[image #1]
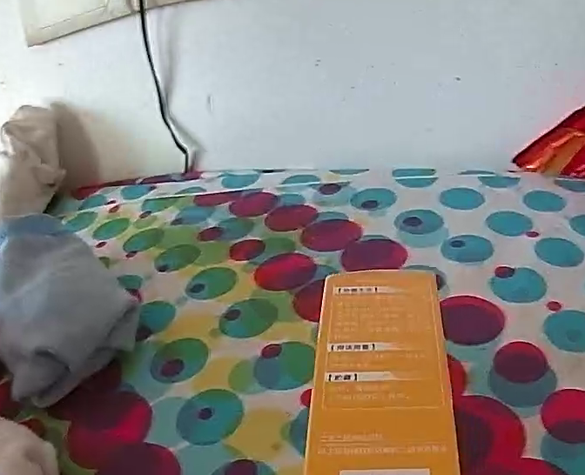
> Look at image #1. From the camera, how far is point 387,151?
About 0.322 m
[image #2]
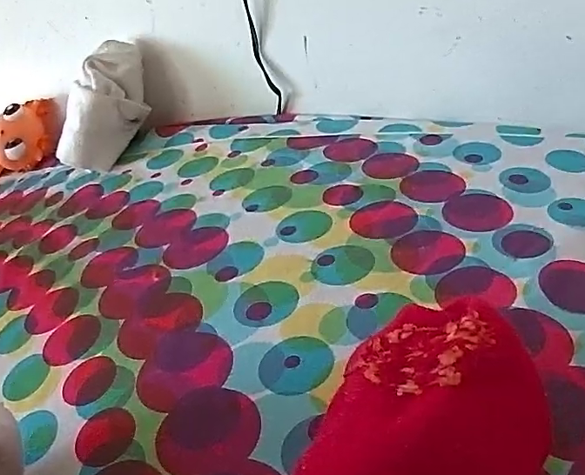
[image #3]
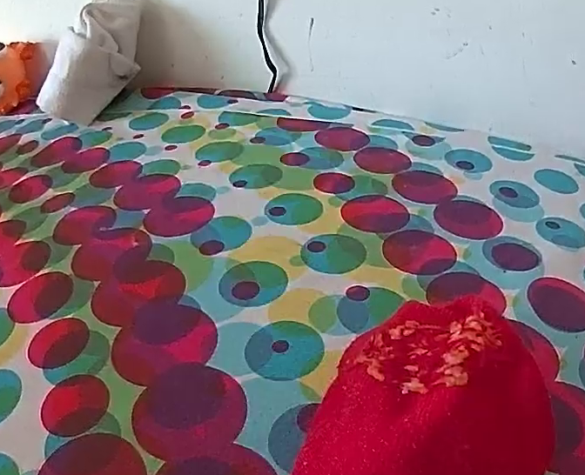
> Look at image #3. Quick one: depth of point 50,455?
About 0.136 m
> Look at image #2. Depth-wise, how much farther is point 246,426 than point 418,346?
About 0.050 m
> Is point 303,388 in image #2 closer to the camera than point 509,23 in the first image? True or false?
True
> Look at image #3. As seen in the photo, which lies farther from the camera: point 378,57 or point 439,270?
Point 378,57
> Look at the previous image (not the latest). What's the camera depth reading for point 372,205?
About 0.238 m
